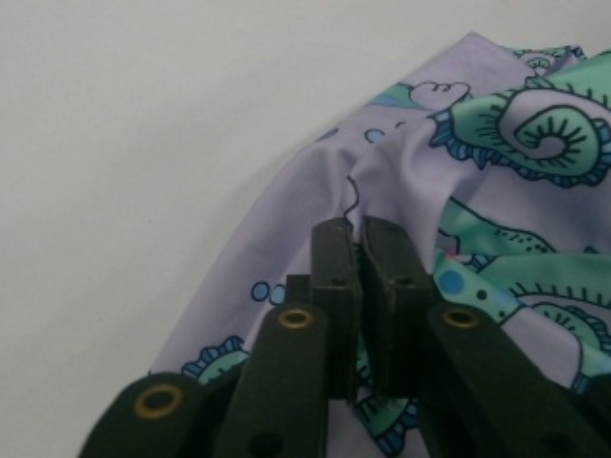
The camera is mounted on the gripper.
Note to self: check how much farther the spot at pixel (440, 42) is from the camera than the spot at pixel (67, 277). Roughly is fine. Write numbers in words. Six centimetres
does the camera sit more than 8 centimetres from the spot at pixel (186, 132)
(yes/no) Yes
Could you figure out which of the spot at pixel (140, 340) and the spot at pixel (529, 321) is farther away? The spot at pixel (140, 340)
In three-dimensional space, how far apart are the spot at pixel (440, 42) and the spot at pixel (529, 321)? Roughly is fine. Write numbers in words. Fifteen centimetres
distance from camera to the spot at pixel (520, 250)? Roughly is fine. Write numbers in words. Eleven centimetres
